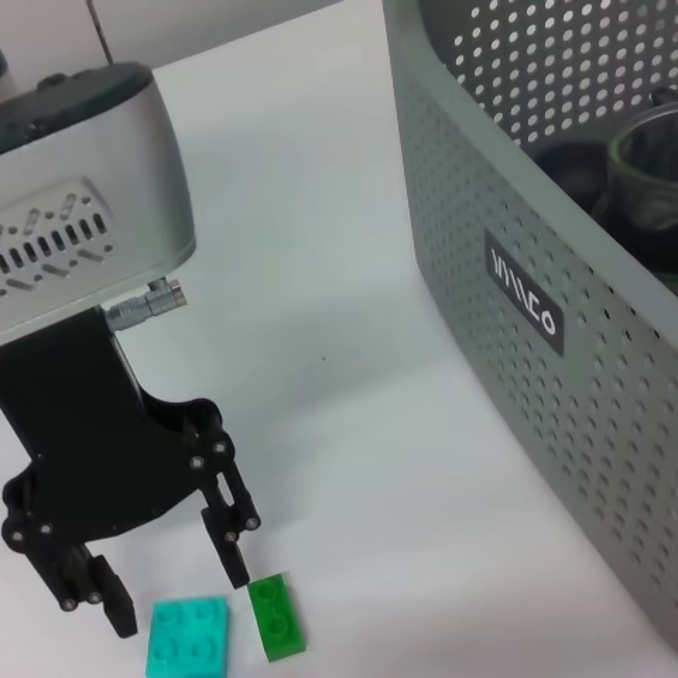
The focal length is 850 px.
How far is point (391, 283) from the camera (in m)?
0.474
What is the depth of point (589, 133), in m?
0.487
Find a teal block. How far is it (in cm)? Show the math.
Position in the image: (189, 629)
Edges: (150, 637), (228, 637)
Apparent size = 228 - 150 = 78 px
Real size ≈ 3.2 cm
Depth = focal length · real size / apparent size = 850 · 3.2 / 78 = 34.9 cm
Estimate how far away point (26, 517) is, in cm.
28.6
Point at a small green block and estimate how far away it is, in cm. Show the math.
Position in the image: (271, 601)
Edges: (257, 624), (295, 611)
Apparent size = √((295 - 257)² + (624 - 611)²) = 40 px
Real size ≈ 1.6 cm
Depth = focal length · real size / apparent size = 850 · 1.6 / 40 = 34.0 cm
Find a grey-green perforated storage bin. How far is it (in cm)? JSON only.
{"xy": [567, 328], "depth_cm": 28.1}
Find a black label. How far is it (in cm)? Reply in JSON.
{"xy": [534, 304], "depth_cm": 30.0}
